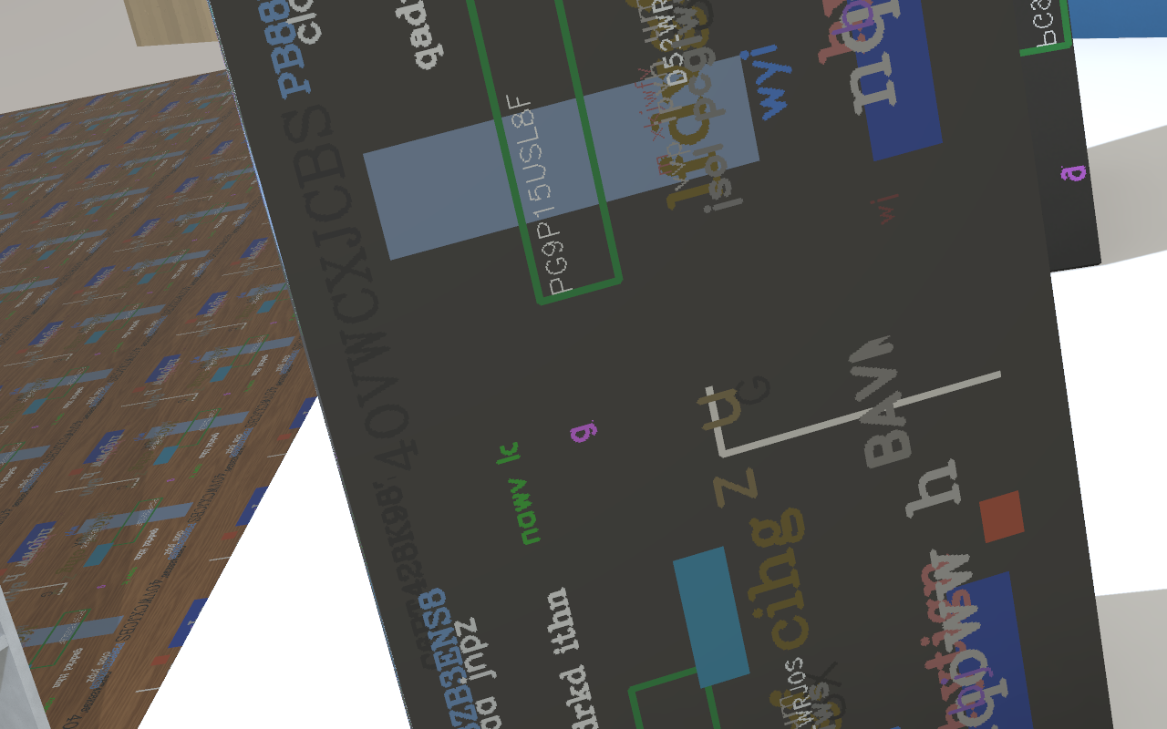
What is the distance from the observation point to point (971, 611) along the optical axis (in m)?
0.279

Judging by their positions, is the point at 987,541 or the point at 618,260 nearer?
the point at 618,260

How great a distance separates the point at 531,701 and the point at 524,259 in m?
0.061

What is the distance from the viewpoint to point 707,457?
26.3 centimetres

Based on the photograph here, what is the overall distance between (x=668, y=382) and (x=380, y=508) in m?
0.040

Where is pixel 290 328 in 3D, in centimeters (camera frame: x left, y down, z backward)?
(43.6, -5.4, -297.9)

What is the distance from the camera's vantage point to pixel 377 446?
252 millimetres

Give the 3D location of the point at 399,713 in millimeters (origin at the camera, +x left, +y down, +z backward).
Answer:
(33, 63, -361)

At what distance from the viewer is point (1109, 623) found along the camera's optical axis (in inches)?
13.30

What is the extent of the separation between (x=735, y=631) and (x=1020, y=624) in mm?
42

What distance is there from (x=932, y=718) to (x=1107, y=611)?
7.2 cm

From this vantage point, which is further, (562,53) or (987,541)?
(987,541)

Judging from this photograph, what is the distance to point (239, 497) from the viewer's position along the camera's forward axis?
2.396m

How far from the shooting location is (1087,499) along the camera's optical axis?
38.1 cm

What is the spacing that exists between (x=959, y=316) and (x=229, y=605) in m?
0.206

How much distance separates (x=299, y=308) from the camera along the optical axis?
0.245 metres

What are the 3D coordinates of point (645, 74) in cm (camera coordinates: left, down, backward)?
(-0.8, -3.6, -24.6)

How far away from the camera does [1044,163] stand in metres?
0.488

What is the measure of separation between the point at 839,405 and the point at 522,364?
0.043m

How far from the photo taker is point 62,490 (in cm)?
254.4
